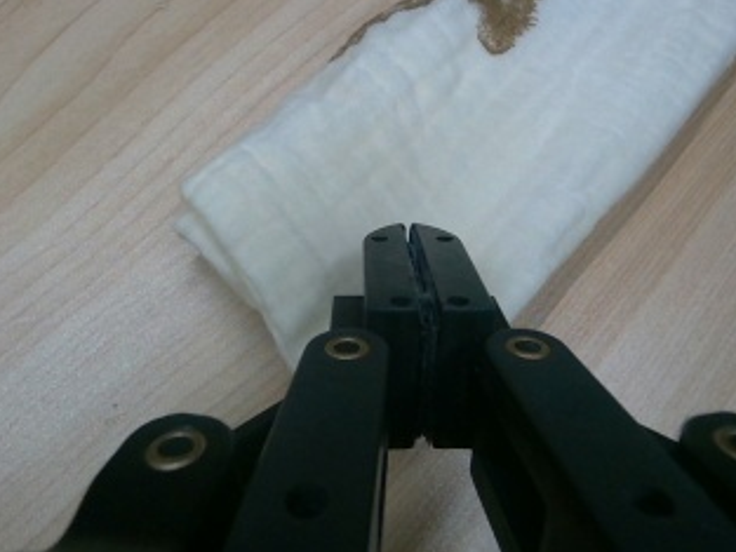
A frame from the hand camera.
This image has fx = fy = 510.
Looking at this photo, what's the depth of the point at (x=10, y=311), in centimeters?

Approx. 11.1 cm

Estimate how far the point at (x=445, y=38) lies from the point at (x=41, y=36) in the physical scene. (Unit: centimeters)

Approx. 11.1 cm

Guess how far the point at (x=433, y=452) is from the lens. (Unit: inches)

Approx. 4.2 in

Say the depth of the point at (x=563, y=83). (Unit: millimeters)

Approx. 144 mm

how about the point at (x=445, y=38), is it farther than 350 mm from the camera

No

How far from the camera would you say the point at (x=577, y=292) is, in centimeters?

Approx. 12.2 cm

